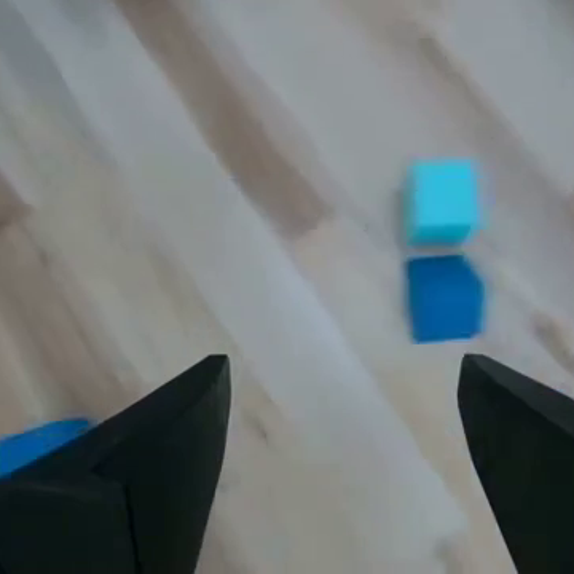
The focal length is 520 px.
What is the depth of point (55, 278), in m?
0.24
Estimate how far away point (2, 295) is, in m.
0.24
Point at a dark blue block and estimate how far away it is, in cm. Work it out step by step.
Location: (445, 284)
Edges: (442, 257), (450, 338)
Apparent size = sqrt((450 - 442)^2 + (338 - 257)^2) = 81 px
True size: about 3.9 cm
Distance from the camera = focal length * true size / apparent size = 520 * 3.9 / 81 = 25.0 cm
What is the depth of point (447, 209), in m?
0.23
